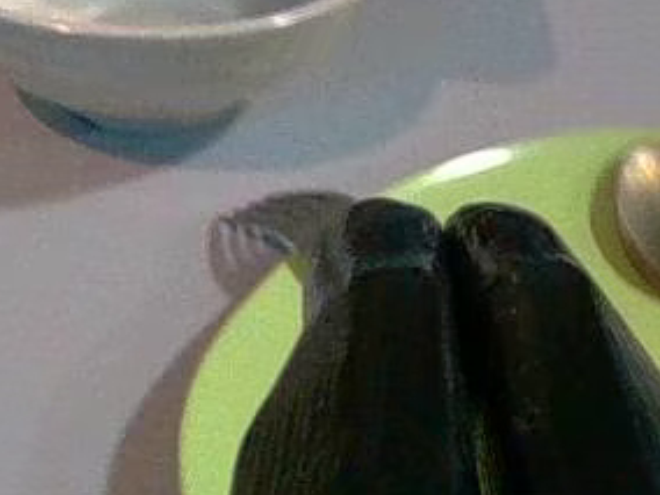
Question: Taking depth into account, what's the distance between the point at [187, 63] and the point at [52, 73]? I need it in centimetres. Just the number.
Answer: 4.2

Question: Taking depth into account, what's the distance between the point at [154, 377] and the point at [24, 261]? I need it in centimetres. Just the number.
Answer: 5.6

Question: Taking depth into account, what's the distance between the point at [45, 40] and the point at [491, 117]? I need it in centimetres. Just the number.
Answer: 16.0

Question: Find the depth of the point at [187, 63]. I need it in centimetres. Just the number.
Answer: 25.6

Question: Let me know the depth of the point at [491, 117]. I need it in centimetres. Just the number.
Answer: 33.6

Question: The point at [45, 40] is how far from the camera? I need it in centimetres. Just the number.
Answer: 25.0

